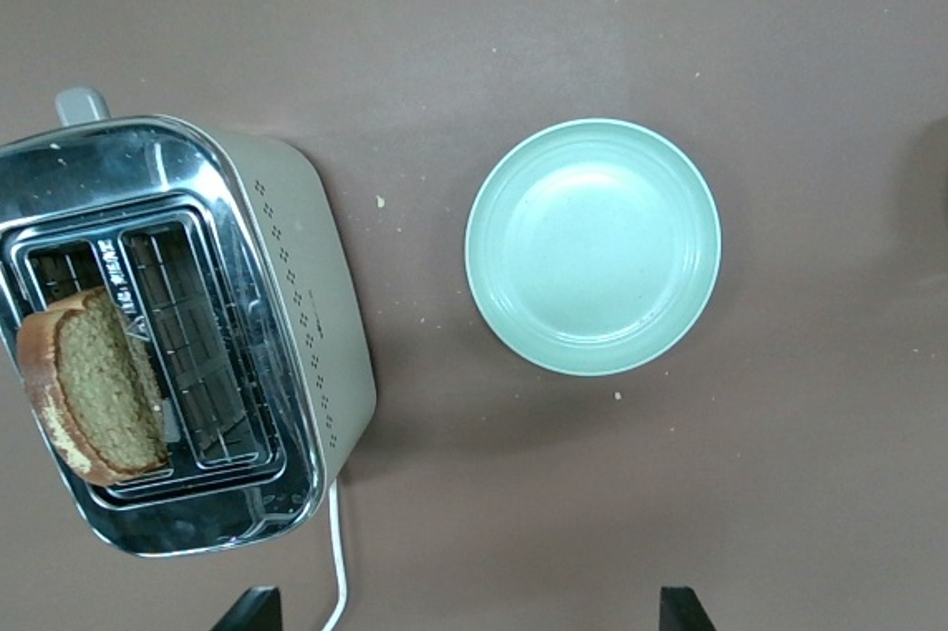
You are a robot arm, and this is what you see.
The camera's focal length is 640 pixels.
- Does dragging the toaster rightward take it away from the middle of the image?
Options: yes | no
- no
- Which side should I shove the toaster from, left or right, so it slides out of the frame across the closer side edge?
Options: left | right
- right
